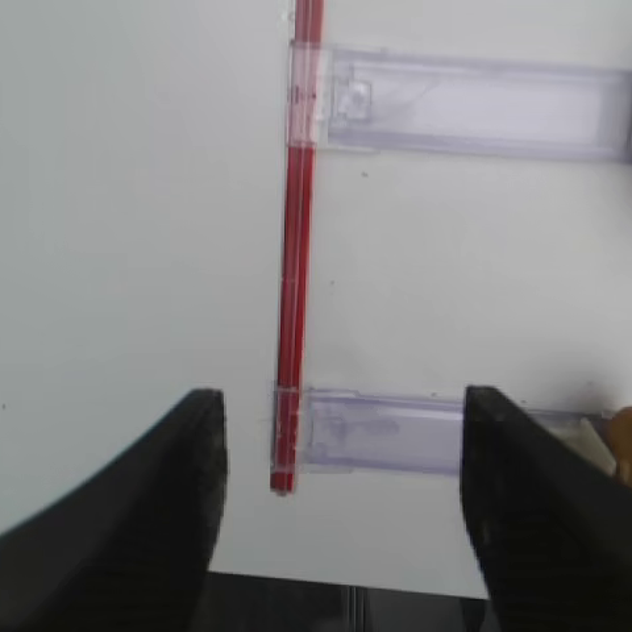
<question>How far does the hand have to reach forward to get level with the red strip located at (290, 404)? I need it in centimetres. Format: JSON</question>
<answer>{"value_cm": 14.7}</answer>
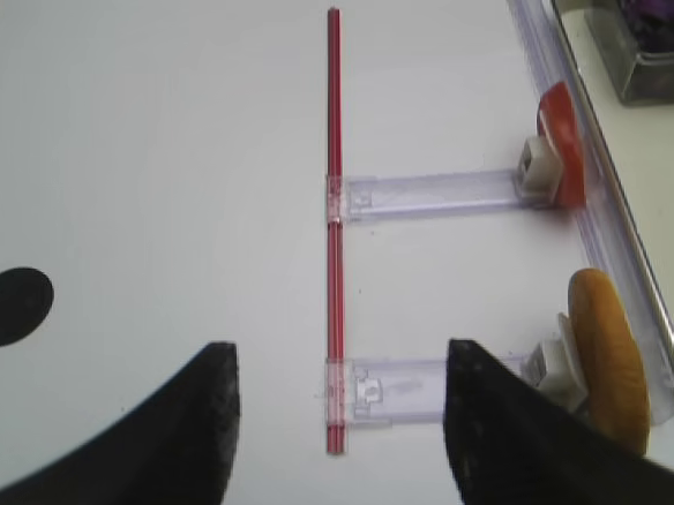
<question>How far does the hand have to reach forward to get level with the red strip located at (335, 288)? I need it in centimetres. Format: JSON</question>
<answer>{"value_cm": 23.2}</answer>
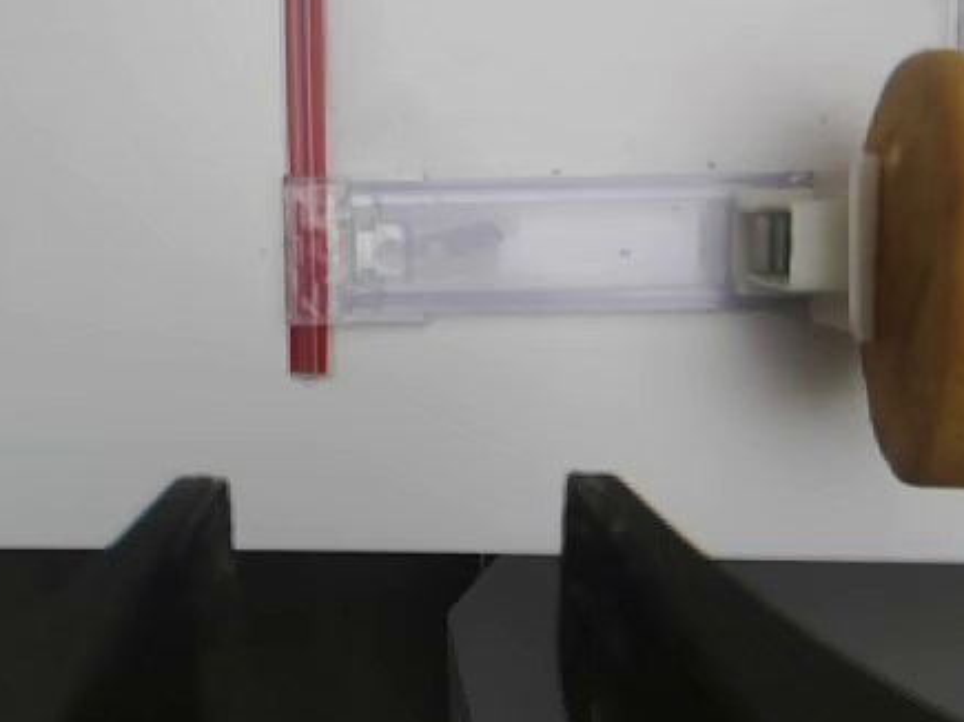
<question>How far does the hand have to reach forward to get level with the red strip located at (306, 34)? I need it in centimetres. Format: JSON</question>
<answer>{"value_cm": 18.3}</answer>
